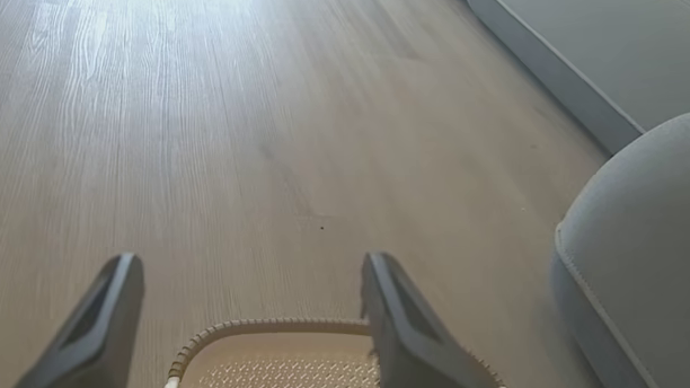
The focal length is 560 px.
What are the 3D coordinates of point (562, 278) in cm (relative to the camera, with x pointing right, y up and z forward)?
(27.4, -10.9, 74.7)

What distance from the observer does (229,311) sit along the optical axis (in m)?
0.65

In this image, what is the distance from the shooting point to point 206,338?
43.3 centimetres

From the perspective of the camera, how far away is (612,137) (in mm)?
1245

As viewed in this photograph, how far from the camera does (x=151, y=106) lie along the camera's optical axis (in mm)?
915

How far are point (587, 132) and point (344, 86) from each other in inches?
23.20

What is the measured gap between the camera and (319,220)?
82.9cm

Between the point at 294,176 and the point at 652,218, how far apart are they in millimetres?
488

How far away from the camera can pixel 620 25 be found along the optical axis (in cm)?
121.2

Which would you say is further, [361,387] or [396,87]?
[396,87]

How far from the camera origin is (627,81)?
1189 millimetres

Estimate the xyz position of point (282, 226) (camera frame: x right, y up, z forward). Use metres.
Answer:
(-0.093, -0.047, 0.793)

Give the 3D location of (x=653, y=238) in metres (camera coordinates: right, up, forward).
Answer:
(0.323, -0.048, 0.627)

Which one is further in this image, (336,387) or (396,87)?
(396,87)

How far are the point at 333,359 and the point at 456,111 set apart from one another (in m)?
0.84

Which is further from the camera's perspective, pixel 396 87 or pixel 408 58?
pixel 408 58

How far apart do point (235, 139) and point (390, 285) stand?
2.779ft

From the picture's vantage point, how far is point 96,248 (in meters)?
0.66

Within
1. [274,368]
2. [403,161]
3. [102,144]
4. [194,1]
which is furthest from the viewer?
[194,1]

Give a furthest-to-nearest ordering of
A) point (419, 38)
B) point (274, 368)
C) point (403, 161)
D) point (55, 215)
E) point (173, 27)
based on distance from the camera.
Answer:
point (419, 38), point (173, 27), point (403, 161), point (55, 215), point (274, 368)

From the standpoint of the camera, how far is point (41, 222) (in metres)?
0.66

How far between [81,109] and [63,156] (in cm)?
12.6

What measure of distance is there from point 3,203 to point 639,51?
1174mm
